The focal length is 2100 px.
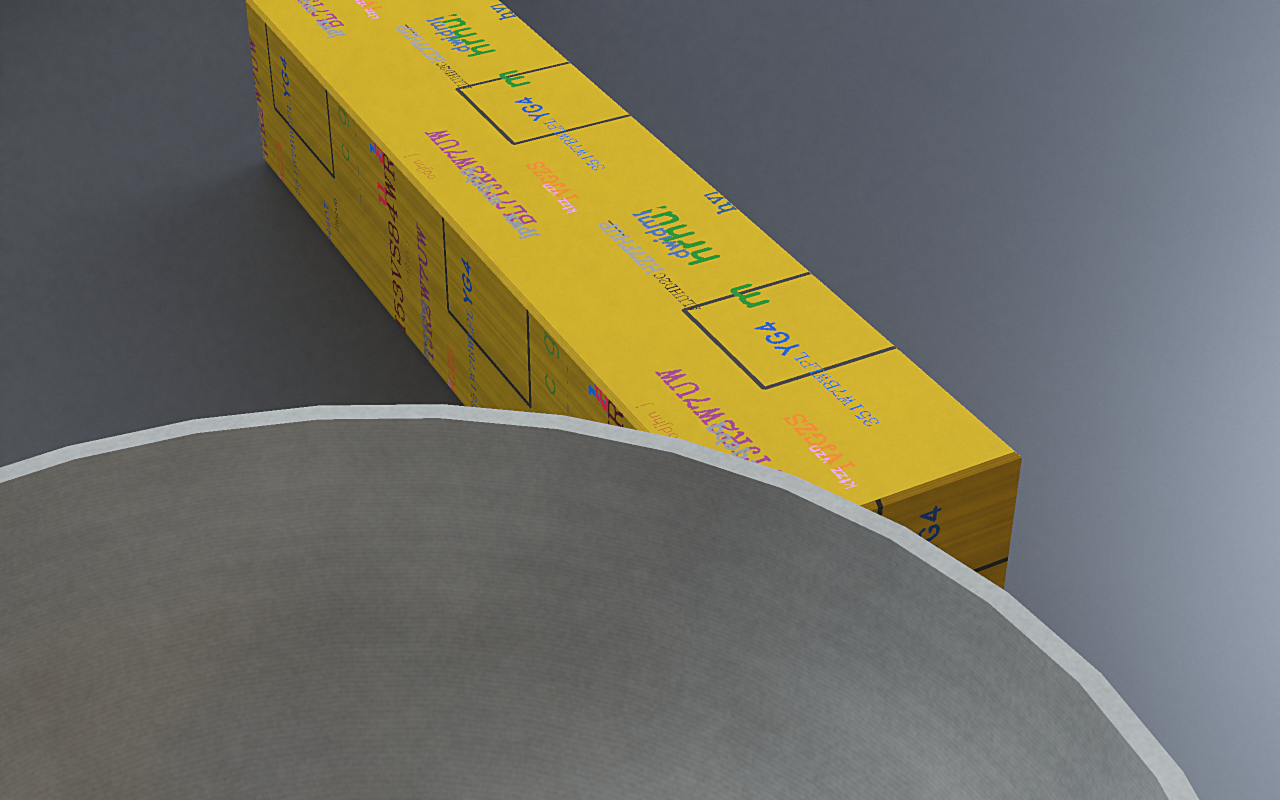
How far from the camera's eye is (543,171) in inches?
14.23

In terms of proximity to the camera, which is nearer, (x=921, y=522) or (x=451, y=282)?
(x=921, y=522)

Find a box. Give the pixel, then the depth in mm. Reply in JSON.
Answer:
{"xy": [597, 263], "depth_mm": 337}

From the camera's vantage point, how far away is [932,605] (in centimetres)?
24.2

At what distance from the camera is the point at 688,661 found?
0.866ft

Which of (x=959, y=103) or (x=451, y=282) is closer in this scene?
(x=451, y=282)

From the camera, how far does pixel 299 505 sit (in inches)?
10.53

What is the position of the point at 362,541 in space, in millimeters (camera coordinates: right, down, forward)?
(-36, 18, 269)

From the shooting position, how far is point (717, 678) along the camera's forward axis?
0.262 metres

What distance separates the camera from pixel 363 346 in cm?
38.4

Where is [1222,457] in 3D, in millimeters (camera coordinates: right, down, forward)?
(99, 10, 357)

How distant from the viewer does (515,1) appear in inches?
19.90

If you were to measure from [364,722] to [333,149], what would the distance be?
153 millimetres

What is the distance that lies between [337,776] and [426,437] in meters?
0.046

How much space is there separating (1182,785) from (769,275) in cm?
14.0

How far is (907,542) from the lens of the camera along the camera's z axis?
0.244 metres

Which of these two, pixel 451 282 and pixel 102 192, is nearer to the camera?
pixel 451 282
